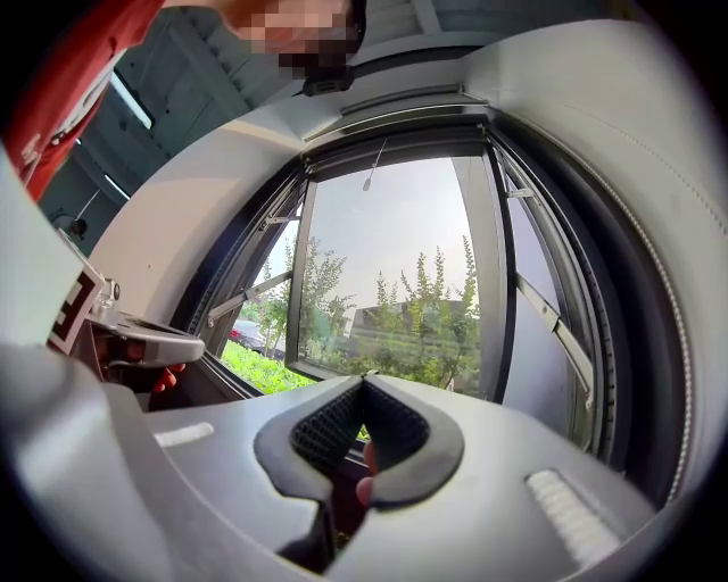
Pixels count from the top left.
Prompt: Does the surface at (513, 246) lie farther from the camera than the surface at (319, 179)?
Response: No.

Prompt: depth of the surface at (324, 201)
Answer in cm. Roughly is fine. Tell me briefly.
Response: Roughly 61 centimetres.

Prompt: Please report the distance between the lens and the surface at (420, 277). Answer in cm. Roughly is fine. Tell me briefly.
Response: 47 centimetres.

